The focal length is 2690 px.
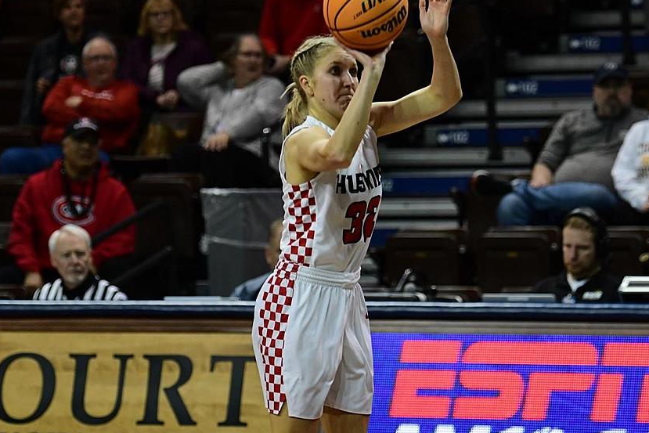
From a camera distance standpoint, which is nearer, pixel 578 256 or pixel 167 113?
pixel 578 256

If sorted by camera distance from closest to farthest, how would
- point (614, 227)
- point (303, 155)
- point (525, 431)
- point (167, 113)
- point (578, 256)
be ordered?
1. point (303, 155)
2. point (525, 431)
3. point (578, 256)
4. point (614, 227)
5. point (167, 113)

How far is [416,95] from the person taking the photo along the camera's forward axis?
32.6 feet

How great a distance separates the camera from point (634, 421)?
11.2m

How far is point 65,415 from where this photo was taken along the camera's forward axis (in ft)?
40.3

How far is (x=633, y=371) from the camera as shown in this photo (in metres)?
11.4

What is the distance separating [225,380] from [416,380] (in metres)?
0.94

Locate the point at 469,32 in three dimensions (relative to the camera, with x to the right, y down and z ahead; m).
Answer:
(1.15, -1.46, 21.35)

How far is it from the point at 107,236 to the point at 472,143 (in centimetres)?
563

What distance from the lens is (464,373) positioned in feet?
38.3

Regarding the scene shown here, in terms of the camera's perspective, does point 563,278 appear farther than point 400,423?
Yes

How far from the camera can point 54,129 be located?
20.8 metres

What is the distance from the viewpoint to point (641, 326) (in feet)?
37.5

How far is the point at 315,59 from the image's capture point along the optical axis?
9532mm

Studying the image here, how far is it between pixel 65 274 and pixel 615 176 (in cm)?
394

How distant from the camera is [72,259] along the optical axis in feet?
50.0

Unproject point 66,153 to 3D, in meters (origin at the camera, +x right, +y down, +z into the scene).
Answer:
(-1.73, -0.42, 18.02)

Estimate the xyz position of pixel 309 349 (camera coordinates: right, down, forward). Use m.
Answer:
(-0.05, 0.46, 9.37)

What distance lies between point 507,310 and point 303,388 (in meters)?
2.46

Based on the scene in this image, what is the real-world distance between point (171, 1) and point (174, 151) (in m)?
1.53

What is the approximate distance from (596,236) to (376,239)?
658cm

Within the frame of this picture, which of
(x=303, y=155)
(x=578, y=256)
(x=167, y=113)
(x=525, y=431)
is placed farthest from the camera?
(x=167, y=113)

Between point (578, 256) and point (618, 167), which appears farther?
point (618, 167)
